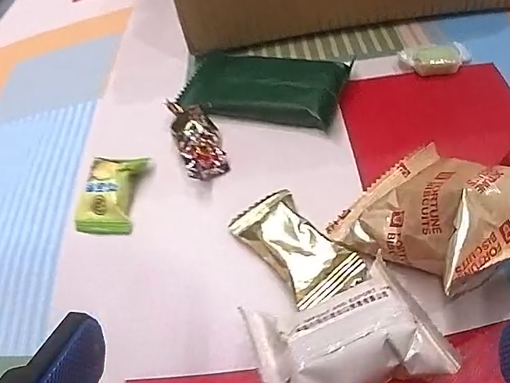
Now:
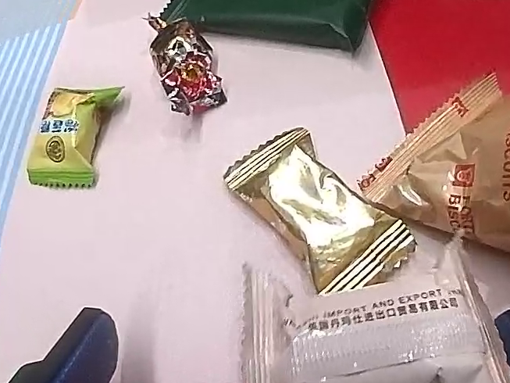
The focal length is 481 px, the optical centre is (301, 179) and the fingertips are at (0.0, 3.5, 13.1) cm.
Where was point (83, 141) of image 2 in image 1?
[121, 199]
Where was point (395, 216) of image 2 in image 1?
[351, 250]
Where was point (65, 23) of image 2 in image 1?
[96, 100]
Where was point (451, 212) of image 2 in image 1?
[389, 245]
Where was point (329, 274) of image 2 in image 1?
[304, 291]
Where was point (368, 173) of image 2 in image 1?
[333, 220]
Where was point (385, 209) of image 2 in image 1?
[344, 245]
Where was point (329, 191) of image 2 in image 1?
[304, 234]
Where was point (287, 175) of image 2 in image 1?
[274, 223]
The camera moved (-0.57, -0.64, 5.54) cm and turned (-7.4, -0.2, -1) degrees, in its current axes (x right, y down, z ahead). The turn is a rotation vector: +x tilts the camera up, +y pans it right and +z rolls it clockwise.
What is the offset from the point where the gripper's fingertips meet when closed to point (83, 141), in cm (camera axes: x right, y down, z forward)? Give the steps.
In image 1: (121, 199)
Lens distortion: too large to triangulate
Depth: about 15.9 cm
Right of the camera: about -7.8 cm
Down from the camera: about -1.4 cm
From the fingertips = (right, down, depth) - fingertips = (-7.8, -1.4, 15.9) - (0.0, 3.5, 13.1) = (-7.8, -4.9, 2.8) cm
Would the fingertips close on that exact spot? no
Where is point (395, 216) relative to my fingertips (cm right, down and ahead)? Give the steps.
In image 1: (351, 250)
Lens distortion: small
Corrected for the turn = (351, 250) rotated by (7.4, 0.2, 1) degrees = (351, 188)
Shift in x = 351 - 395 = -44 px
Pixels from centre = 351 - 301 = 50 px
Depth = (focal length * move right - pixels from centre * move ahead) / shift = (481 * (-0.57) - 50 * 5.54) / (-44) = (-274.17 - 277) / (-44) = -551.17 / (-44) = 12.5 cm
Right of the camera = (x - centre x) * depth / focal length = (395 - 301) * 12.5 / 481 = 2.4 cm
Down from the camera = (y - centre y) * depth / focal length = (216 - 179) * 12.5 / 481 = 1.0 cm
From the fingertips = (right, down, depth) - fingertips = (2.4, 1.0, 12.5) - (0.0, 3.5, 13.1) = (2.4, -2.5, -0.6) cm
Would the fingertips close on that exact spot? no
